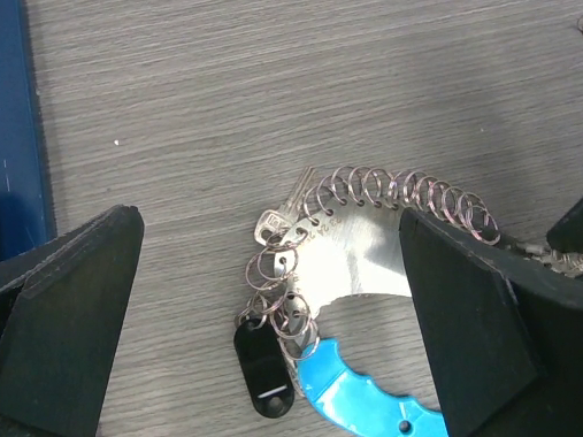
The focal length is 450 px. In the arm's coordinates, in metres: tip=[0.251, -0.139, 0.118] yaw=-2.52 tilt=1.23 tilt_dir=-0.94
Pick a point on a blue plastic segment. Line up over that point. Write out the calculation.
Blue plastic segment: at (354, 393)
Where the gripper would land: (276, 264)
Error right in the picture ≈ 0.038 m
Error up in the picture ≈ -0.063 m
Picture right, in the arm's axes = (cos(yaw), sin(yaw)) = (cos(-2.52), sin(-2.52)) = (-0.813, -0.582)
Picture up, in the arm's axes = (-sin(yaw), cos(yaw)) = (0.582, -0.813)
Move = error right × picture right + error up × picture up = 0.038 × (-0.813, -0.582) + (-0.063) × (0.582, -0.813) = (-0.068, 0.029) m
Target = tip + move = (0.251, -0.139) + (-0.068, 0.029) = (0.183, -0.110) m
Length of the move = √((-0.068)² + 0.029²) = 0.074 m
Lined up before the move (within 0.02 m)? 0.074 ≥ 0.02, so no
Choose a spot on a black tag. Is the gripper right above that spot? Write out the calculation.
Black tag: at (262, 370)
Where the gripper would land: (276, 264)
Error right in the picture ≈ -0.007 m
Error up in the picture ≈ -0.053 m
Picture right, in the arm's axes = (cos(yaw), sin(yaw)) = (cos(-2.52), sin(-2.52)) = (-0.813, -0.582)
Picture up, in the arm's axes = (-sin(yaw), cos(yaw)) = (0.582, -0.813)
Move = error right × picture right + error up × picture up = -0.007 × (-0.813, -0.582) + (-0.053) × (0.582, -0.813) = (-0.025, 0.047) m
Target = tip + move = (0.251, -0.139) + (-0.025, 0.047) = (0.226, -0.092) m
Length of the move = √((-0.025)² + 0.047²) = 0.053 m
Lined up (within 0.02 m)? 0.053 ≥ 0.02, so no
